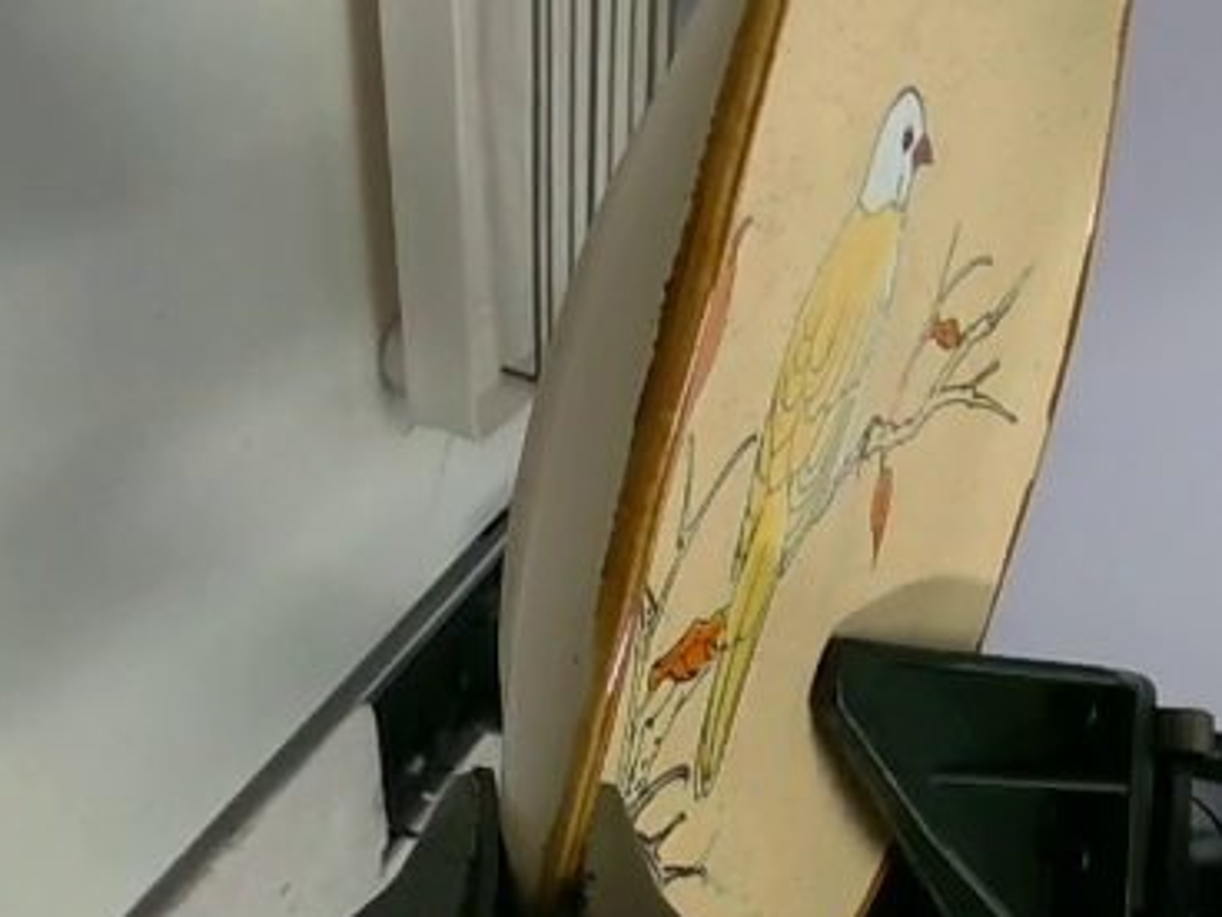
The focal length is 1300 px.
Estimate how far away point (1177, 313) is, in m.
0.768
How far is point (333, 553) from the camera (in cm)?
56.0
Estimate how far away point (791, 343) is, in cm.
16.2
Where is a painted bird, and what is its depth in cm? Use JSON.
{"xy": [838, 337], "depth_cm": 17.3}
